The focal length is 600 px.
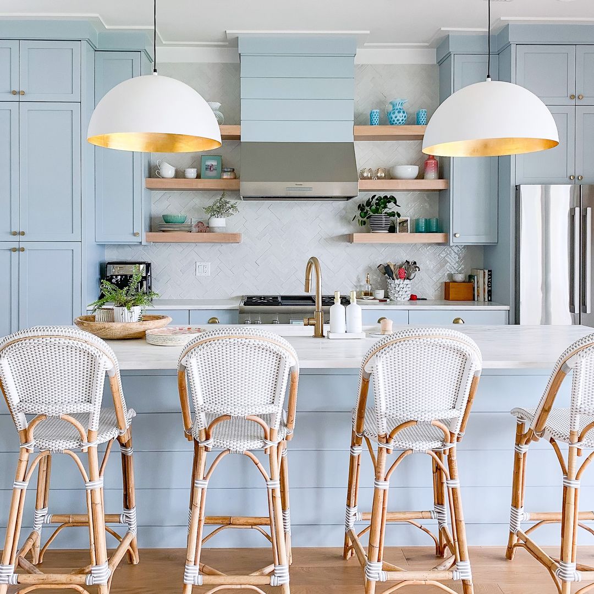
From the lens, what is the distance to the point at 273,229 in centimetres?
478

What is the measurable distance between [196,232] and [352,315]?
2.19m

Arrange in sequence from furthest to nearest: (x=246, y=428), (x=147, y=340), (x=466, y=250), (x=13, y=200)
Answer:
(x=466, y=250), (x=13, y=200), (x=147, y=340), (x=246, y=428)

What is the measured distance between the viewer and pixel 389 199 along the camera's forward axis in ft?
15.2

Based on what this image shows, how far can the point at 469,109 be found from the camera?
7.04 feet

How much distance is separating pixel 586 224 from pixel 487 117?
221 cm

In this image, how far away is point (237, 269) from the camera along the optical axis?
15.7ft

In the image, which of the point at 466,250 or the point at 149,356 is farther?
the point at 466,250

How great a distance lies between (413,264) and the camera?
470cm

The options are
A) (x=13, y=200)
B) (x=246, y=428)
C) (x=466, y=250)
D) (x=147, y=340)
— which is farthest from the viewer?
(x=466, y=250)

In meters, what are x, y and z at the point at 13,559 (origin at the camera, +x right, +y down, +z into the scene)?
(-0.92, 0.85, 1.94)

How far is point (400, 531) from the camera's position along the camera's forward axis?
2.52 m

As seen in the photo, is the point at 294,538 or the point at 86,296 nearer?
the point at 294,538

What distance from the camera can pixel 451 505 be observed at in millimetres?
2004

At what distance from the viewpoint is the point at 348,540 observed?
2379mm

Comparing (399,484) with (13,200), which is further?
(13,200)

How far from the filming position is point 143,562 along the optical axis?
2.37 meters

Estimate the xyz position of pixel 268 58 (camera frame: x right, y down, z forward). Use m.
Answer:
(-0.21, -1.73, 4.35)

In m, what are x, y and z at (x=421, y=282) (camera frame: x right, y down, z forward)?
(1.00, -0.11, 4.83)

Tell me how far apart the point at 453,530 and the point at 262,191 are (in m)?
2.82

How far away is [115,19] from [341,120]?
67.1 inches

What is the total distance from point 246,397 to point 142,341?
86 cm

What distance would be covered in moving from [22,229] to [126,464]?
2.46 m
